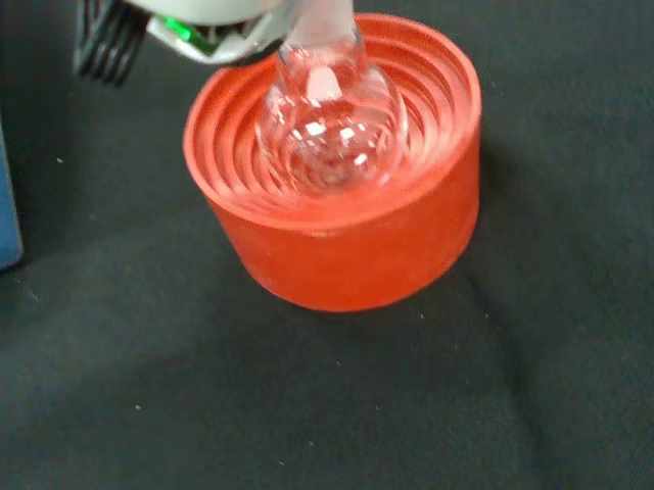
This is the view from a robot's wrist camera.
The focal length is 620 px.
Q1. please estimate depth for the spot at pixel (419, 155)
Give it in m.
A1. 0.20

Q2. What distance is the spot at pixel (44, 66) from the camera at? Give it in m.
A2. 0.33

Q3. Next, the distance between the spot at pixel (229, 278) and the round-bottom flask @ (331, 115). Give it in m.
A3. 0.07

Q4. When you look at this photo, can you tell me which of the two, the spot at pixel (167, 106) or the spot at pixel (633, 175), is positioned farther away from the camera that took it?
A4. spot at pixel (167, 106)

